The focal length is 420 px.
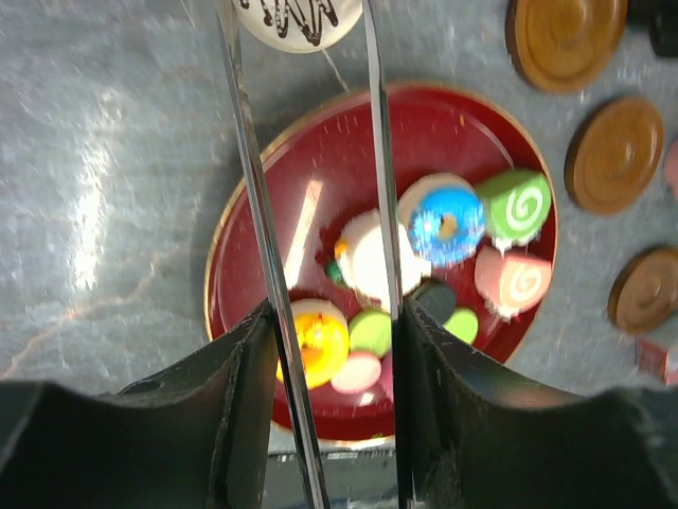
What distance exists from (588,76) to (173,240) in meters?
0.35

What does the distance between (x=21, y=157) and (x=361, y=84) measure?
21.3 cm

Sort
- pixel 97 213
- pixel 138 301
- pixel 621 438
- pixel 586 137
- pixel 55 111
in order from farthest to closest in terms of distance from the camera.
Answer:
pixel 586 137 > pixel 138 301 > pixel 97 213 > pixel 55 111 > pixel 621 438

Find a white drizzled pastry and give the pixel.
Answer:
[289,14]

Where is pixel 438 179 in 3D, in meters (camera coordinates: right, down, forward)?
(0.068, -0.056, 0.305)

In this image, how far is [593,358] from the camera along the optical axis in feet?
1.61

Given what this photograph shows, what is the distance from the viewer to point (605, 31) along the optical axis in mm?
329

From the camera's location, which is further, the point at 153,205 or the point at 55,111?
the point at 153,205

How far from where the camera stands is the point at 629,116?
0.37 metres

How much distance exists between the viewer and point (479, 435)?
0.06 m

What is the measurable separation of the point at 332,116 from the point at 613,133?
269 mm

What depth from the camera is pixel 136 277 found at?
0.914ft

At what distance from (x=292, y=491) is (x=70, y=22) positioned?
1.314ft

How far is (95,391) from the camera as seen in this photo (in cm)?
29.5

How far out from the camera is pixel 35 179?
0.788 ft

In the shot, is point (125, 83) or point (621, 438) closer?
point (621, 438)

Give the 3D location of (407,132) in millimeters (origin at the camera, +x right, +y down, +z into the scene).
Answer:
(46, -91, 306)

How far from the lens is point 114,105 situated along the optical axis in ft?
0.79
